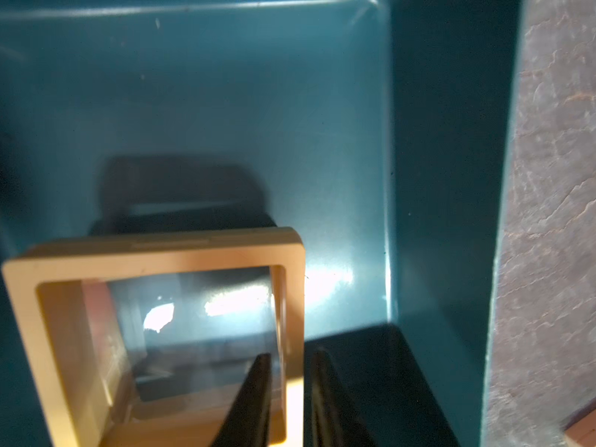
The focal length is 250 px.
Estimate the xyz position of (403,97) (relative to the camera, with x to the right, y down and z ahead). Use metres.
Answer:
(0.046, -0.052, 0.111)

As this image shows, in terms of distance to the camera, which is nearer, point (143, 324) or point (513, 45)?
point (513, 45)

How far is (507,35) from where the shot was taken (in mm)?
67

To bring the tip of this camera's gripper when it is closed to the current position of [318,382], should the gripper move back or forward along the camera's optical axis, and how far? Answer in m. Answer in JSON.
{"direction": "back", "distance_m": 0.018}

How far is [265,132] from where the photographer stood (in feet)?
0.369

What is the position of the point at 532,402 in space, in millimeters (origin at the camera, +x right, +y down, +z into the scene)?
(226, 162, 249)

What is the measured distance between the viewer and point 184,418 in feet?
0.362

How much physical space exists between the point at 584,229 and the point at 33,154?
414 mm

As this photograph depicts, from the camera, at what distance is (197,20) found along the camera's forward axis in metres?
0.096

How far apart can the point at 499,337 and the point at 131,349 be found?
0.971 ft

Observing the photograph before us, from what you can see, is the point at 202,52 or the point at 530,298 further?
the point at 530,298

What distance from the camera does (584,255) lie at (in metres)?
0.252

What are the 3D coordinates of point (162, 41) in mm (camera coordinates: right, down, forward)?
(-53, -66, 95)

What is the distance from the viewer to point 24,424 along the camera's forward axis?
10.2 cm

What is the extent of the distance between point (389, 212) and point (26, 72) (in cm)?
16.2

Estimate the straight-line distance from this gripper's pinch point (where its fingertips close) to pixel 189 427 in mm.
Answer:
57

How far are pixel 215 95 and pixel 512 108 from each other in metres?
0.102

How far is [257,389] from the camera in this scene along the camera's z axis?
0.074 meters

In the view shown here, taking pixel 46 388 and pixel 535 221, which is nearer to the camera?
pixel 46 388

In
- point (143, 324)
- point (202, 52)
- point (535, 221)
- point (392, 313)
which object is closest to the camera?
point (202, 52)

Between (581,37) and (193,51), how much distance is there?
1.148 feet

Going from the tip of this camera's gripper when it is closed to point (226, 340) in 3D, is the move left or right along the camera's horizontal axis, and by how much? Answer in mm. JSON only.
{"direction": "left", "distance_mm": 35}

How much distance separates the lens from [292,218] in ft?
0.408

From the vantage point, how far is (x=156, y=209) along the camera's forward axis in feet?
0.363

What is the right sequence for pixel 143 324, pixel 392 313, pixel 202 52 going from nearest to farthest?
pixel 202 52 < pixel 143 324 < pixel 392 313

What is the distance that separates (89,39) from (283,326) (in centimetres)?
12.3

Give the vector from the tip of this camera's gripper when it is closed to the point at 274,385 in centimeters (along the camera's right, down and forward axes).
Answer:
(-0.8, 1.4, 1.0)
